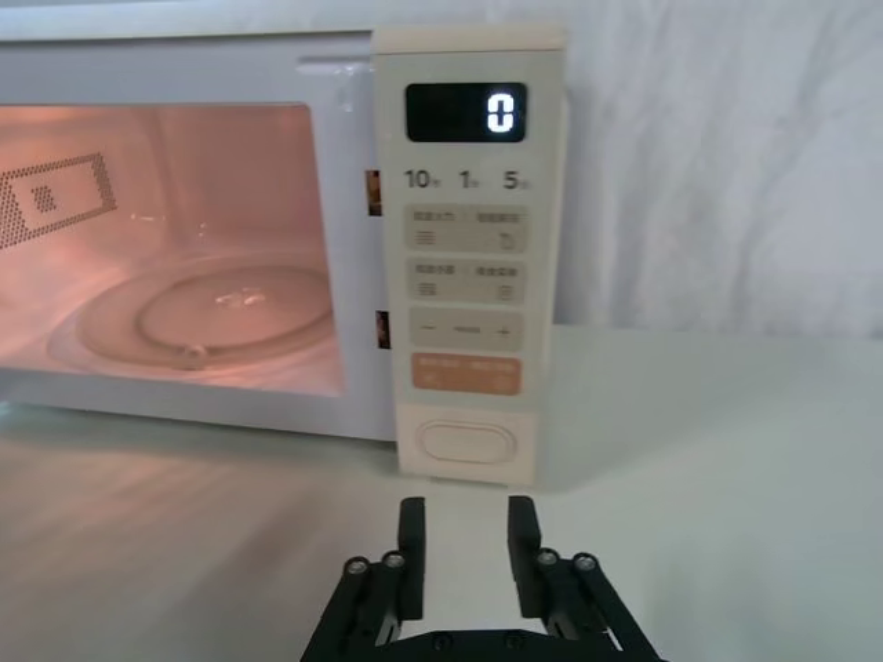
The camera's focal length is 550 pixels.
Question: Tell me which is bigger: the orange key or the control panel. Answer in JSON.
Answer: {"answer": "control panel"}

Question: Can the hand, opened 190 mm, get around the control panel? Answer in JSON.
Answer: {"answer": true}

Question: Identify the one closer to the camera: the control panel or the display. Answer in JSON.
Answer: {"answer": "display"}

